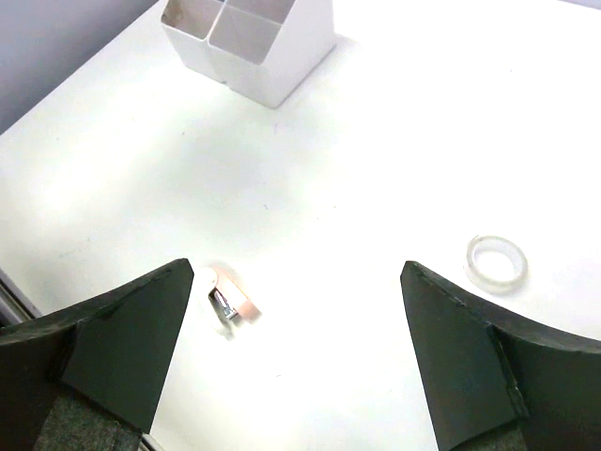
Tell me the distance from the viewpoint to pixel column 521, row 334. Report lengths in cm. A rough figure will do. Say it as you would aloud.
eight centimetres
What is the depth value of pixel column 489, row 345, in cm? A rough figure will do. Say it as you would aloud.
eight centimetres
